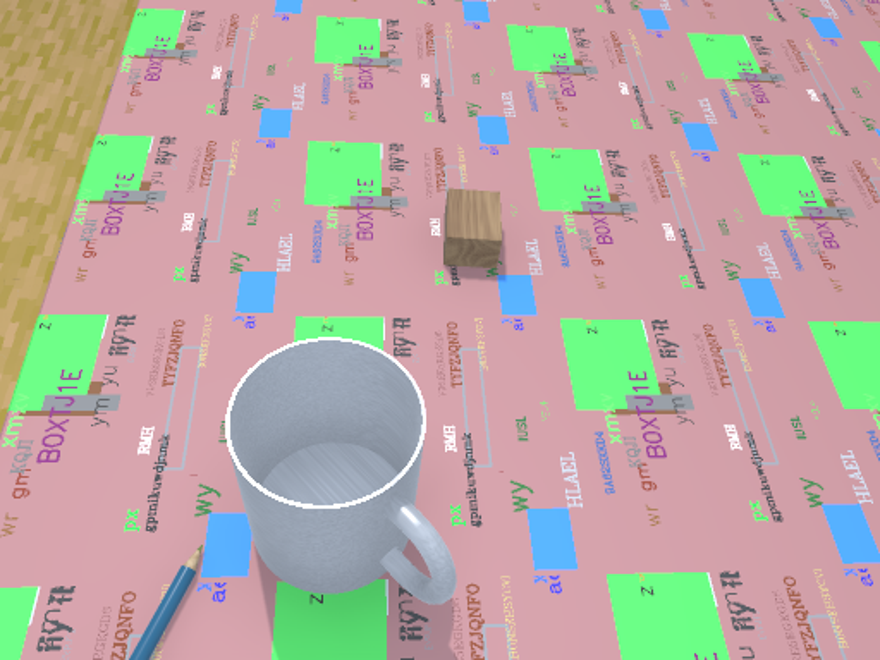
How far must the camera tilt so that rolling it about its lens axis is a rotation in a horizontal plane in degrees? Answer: Roughly 38 degrees.
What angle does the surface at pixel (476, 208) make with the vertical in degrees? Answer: Roughly 90 degrees.
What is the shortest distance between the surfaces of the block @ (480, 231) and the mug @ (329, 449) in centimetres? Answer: Roughly 13.7 cm.
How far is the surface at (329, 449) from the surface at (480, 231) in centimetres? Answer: Roughly 16.3 cm.
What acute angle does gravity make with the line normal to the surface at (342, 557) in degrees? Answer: Roughly 90 degrees.
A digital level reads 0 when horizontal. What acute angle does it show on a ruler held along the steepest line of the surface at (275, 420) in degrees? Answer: Roughly 90 degrees.
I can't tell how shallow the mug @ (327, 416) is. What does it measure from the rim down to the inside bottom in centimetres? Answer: Roughly 8.7 cm.
